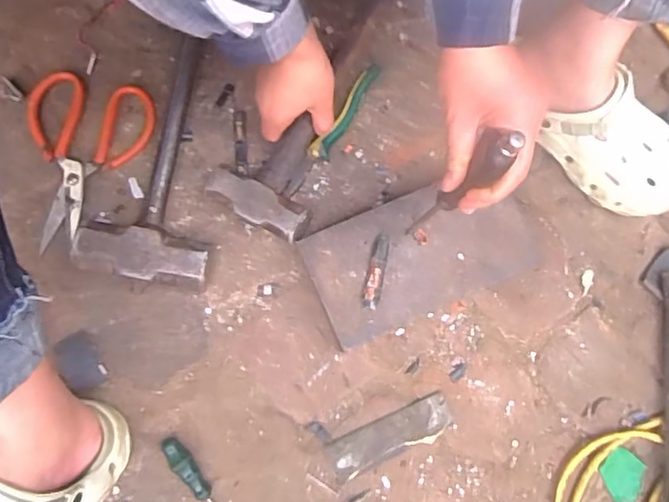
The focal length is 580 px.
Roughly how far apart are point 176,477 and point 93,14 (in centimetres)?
49.9

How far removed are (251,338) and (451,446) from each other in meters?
0.234

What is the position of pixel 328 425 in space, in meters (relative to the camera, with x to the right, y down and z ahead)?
(-0.005, 0.178, 0.591)

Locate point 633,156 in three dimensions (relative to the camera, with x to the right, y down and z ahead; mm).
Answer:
(317, -100, 613)

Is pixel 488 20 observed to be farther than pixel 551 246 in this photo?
No

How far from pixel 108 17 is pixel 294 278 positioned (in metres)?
0.352

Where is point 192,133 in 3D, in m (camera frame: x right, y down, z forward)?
(-0.152, -0.127, 0.631)

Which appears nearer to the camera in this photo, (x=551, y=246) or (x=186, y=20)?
(x=186, y=20)

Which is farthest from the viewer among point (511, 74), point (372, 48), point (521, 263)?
point (372, 48)

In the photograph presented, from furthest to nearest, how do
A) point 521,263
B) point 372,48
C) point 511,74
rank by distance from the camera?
point 372,48
point 521,263
point 511,74

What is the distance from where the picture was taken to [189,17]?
40.8 cm

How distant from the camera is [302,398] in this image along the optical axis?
0.597 m

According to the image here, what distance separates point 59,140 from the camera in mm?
602

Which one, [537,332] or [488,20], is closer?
[488,20]

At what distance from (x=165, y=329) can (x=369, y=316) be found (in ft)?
0.679

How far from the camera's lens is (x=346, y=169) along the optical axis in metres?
0.643

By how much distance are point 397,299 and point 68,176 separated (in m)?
0.356

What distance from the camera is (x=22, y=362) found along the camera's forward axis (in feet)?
1.281

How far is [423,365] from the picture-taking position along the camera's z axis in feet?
2.015

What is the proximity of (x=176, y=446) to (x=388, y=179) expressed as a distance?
1.158ft

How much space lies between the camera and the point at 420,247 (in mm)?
577

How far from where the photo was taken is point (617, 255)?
0.660 m

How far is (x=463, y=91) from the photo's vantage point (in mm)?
410
